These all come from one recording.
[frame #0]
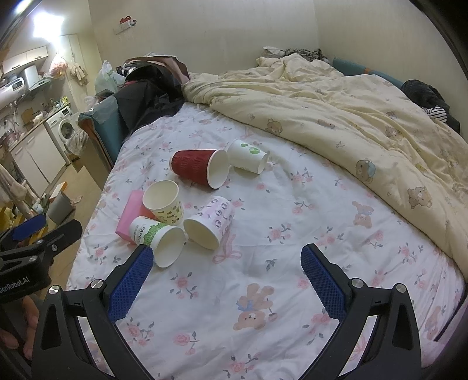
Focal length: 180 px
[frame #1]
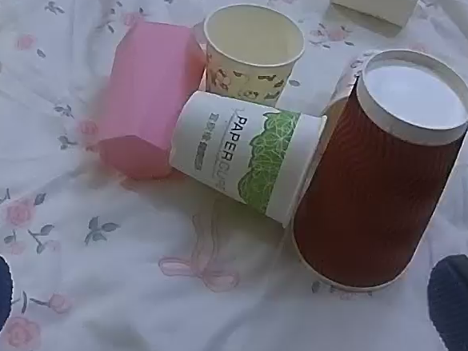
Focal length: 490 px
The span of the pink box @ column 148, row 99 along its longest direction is 110 mm.
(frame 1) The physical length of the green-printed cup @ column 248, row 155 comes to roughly 83 mm.
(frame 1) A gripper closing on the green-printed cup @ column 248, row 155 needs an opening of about 58 mm.
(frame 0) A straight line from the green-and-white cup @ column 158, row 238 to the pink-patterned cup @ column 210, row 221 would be 84 mm long.
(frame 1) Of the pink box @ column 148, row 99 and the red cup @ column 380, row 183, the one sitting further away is the pink box.
